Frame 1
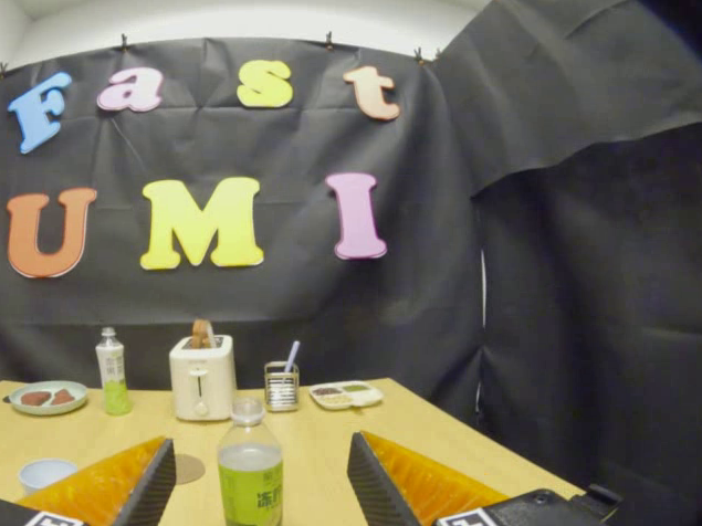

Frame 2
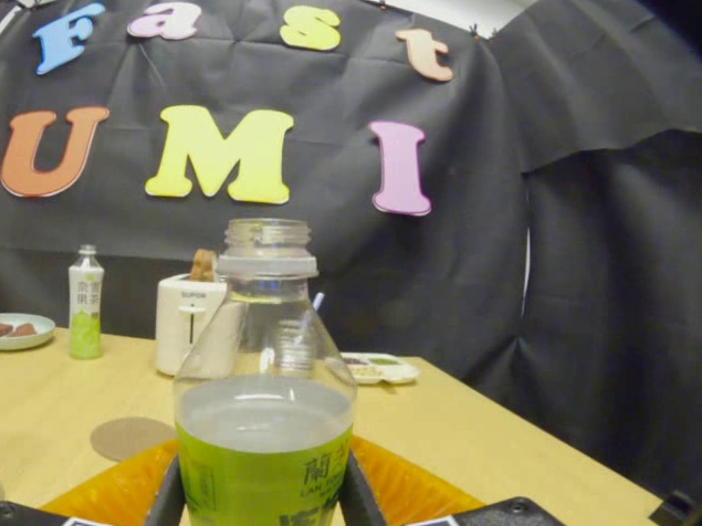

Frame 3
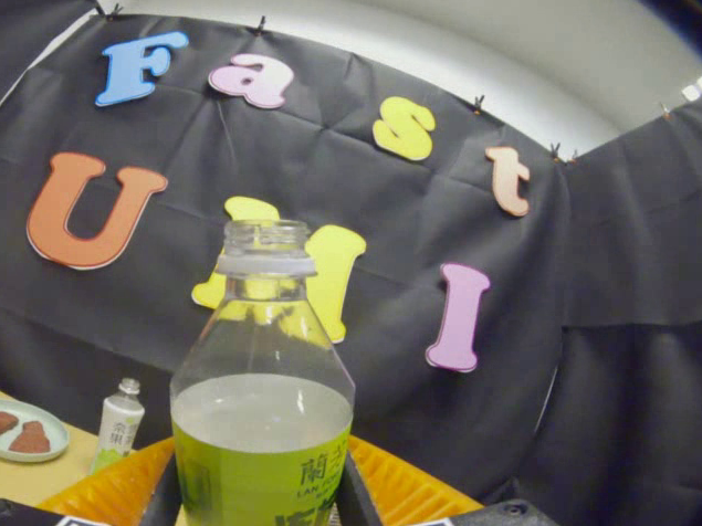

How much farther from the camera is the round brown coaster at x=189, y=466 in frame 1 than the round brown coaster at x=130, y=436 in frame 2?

14.3 centimetres

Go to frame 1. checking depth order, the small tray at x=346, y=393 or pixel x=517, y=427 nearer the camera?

The small tray at x=346, y=393

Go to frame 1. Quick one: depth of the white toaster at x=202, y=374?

59.1 centimetres

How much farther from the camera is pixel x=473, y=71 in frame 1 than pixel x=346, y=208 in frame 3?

18.9 centimetres

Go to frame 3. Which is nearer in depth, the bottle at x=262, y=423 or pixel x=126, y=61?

The bottle at x=262, y=423

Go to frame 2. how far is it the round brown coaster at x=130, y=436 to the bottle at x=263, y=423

29.4 centimetres

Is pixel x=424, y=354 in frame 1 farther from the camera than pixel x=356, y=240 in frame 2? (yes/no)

Yes

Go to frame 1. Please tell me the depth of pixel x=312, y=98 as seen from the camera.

110.6 centimetres

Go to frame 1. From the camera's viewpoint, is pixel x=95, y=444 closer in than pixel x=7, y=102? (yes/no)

Yes

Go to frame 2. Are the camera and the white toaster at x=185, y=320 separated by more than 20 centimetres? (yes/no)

Yes

